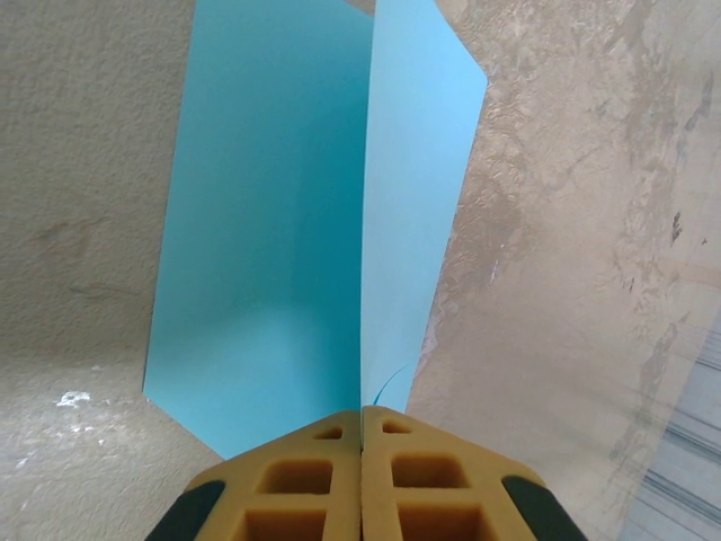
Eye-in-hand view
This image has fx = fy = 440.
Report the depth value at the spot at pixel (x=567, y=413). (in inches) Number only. 11.8
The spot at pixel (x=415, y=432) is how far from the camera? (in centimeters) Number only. 7.8
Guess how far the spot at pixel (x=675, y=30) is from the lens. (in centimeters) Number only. 23.1
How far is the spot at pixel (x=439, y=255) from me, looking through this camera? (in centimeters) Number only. 15.8
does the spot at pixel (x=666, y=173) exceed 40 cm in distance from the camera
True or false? False.
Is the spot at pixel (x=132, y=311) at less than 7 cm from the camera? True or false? False.
